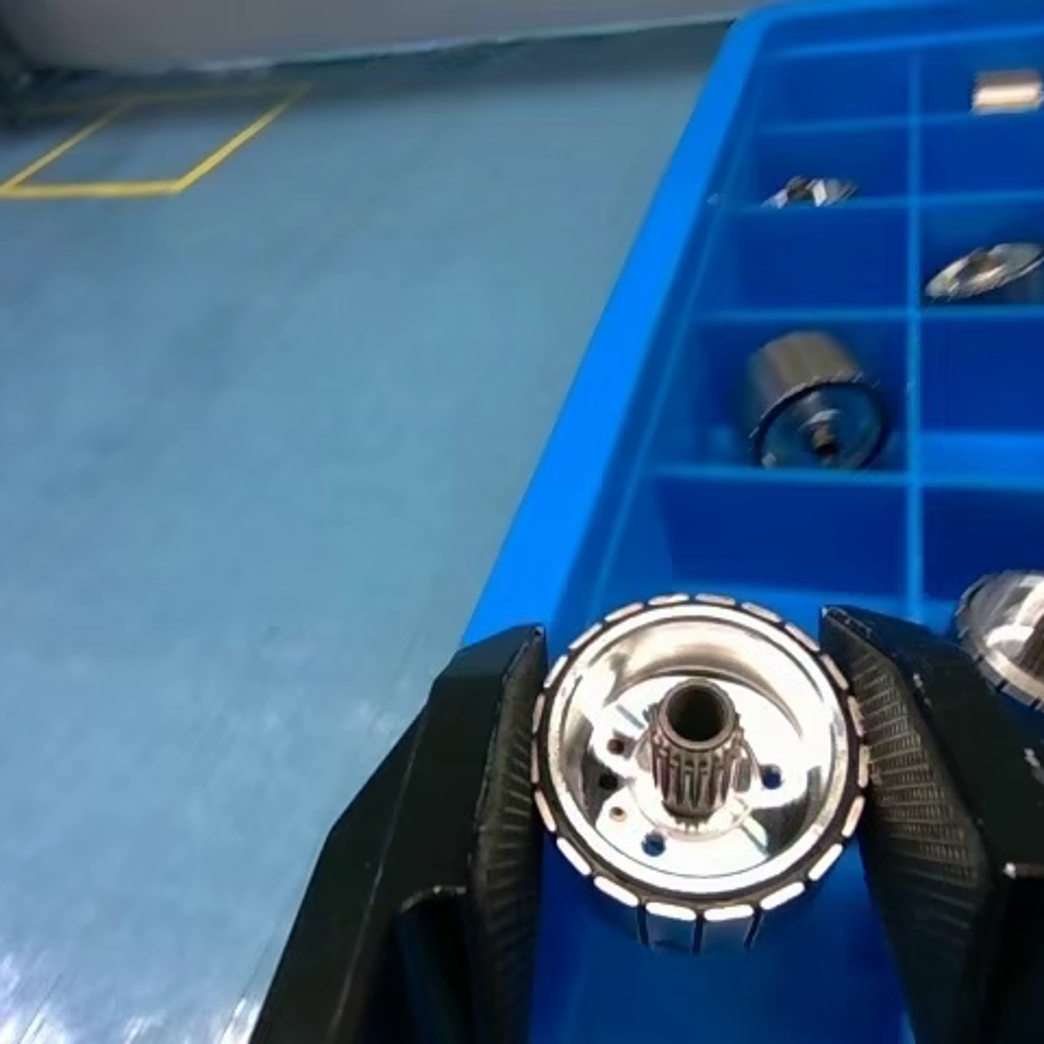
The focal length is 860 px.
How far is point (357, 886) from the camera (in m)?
0.06
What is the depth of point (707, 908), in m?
0.08
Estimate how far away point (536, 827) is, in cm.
8.7
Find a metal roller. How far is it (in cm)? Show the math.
Pixel: (701, 771)
Edges: (582, 635), (812, 884)
Apparent size = √((812 − 582)² + (884 − 635)²) = 339 px
True size ≈ 3.5 cm
Depth = focal length × true size / apparent size = 860 × 3.5 / 339 = 8.9 cm
